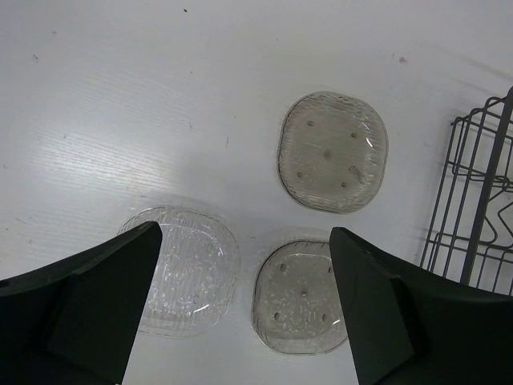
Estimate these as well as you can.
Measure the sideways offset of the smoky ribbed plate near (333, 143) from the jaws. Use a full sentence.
The side offset from the fingertips to the smoky ribbed plate near (333, 143) works out to 102 mm right.
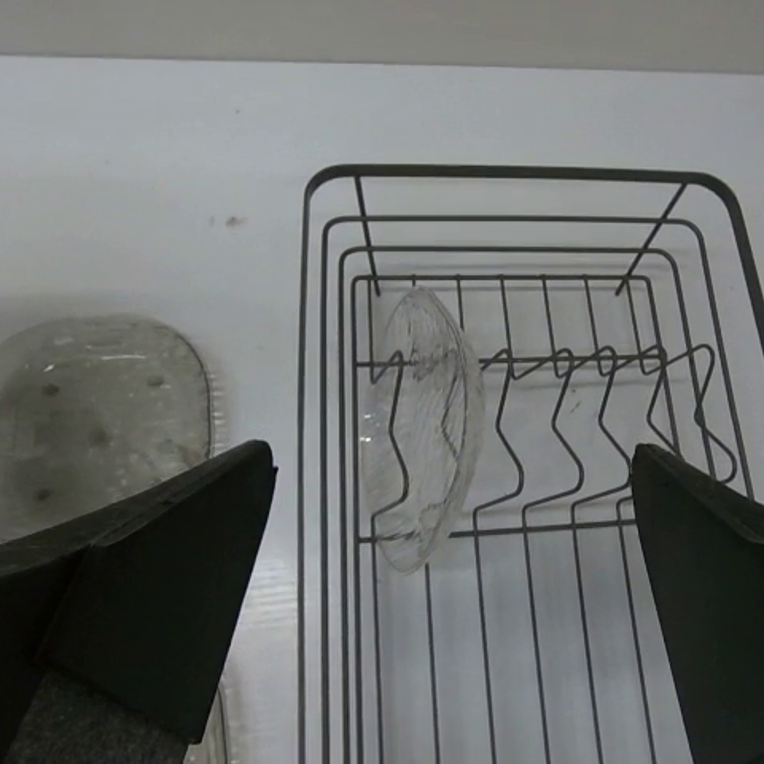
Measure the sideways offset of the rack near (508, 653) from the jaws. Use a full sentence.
The side offset from the fingertips to the rack near (508, 653) works out to 26 mm right.
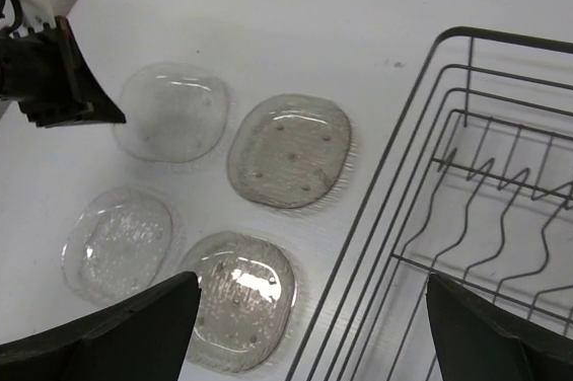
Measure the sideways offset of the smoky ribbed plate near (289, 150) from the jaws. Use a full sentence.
The side offset from the fingertips to the smoky ribbed plate near (289, 150) works out to 40 mm left.
